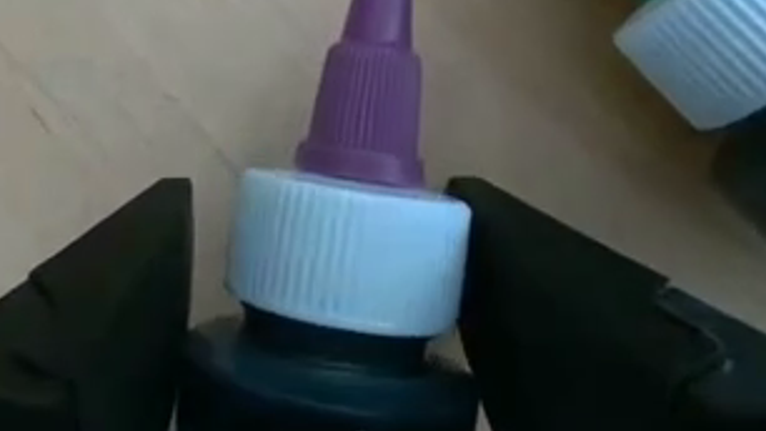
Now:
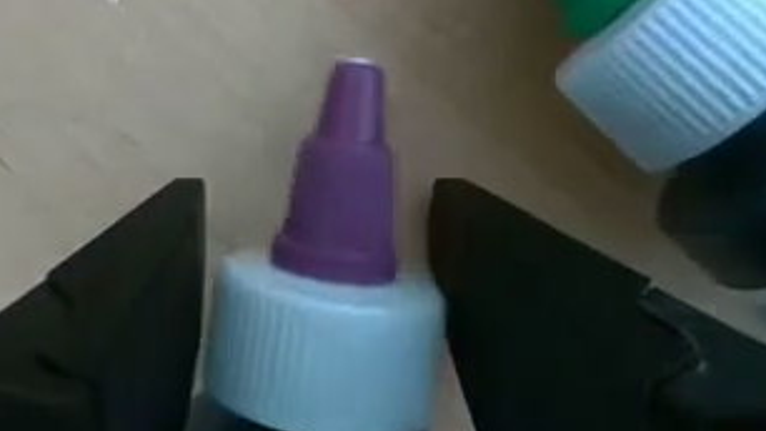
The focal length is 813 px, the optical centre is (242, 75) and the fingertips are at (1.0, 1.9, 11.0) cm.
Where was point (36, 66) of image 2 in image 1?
[78, 21]
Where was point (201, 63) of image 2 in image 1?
[248, 22]
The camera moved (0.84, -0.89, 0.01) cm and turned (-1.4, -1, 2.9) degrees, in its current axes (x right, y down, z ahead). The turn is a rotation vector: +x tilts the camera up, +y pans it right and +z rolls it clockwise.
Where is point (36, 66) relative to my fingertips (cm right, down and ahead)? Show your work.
Match in image 1: (78, 21)
Lens distortion: small
Without the rotation = (78, 21) rotated by (1.4, 1, -2.9) degrees = (89, 9)
Parallax in y = 9 - 66 = -57 px
Pixels from centre = 9 - 75 = -66 px
Depth = (focal length · move down - pixels from centre · move ahead) / parallax = (813 · (-0.89) - (-66) · 0.01) / (-57) = (-723.57 - (-0.66)) / (-57) = -722.91 / (-57) = 12.7 cm
Right of the camera = (x - centre x) · depth / focal length = (36 - 242) · 12.7 / 813 = -3.2 cm
Down from the camera = (y - centre y) · depth / focal length = (66 - 75) · 12.7 / 813 = -0.1 cm
From the fingertips = (right, down, depth) - fingertips = (-3.2, -0.1, 12.7) - (1.0, 1.9, 11.0) = (-4.2, -2.0, 1.7) cm
Is that point where the fingertips would close? no
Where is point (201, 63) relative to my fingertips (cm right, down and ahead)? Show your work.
Match in image 1: (248, 22)
Lens distortion: small
Without the rotation = (248, 22) rotated by (1.4, 1, -2.9) degrees = (259, 1)
Parallax in y = 1 - 63 = -62 px
Pixels from centre = 1 - 75 = -74 px
Depth = (focal length · move down - pixels from centre · move ahead) / parallax = (813 · (-0.89) - (-74) · 0.01) / (-62) = (-723.57 - (-0.74)) / (-62) = -722.83 / (-62) = 11.7 cm
Right of the camera = (x - centre x) · depth / focal length = (201 - 242) · 11.7 / 813 = -0.6 cm
Down from the camera = (y - centre y) · depth / focal length = (63 - 75) · 11.7 / 813 = -0.2 cm
From the fingertips = (right, down, depth) - fingertips = (-0.6, -0.2, 11.7) - (1.0, 1.9, 11.0) = (-1.6, -2.1, 0.7) cm
Is that point where the fingertips would close? maybe
